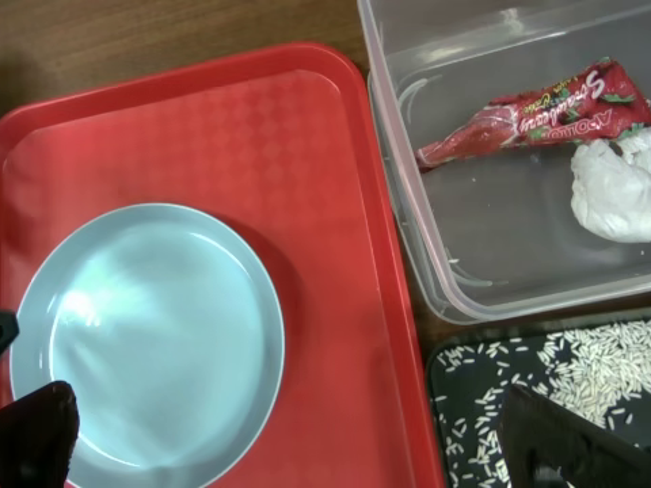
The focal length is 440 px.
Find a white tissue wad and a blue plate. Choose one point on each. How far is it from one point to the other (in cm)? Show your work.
White tissue wad: at (624, 187), depth ≈ 23.1 cm
Blue plate: at (151, 316), depth ≈ 29.4 cm
Difference across the image ≈ 28.1 cm
Depth difference = 29.4 − 23.1 = 6.3 cm
Distance = √(difference across the image² + depth difference²) = √(28.1² + 6.3²) = 28.8 cm
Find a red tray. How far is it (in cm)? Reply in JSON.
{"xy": [232, 136], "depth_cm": 31.5}
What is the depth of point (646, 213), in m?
0.228
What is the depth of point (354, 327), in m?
0.272
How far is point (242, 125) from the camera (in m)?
0.316
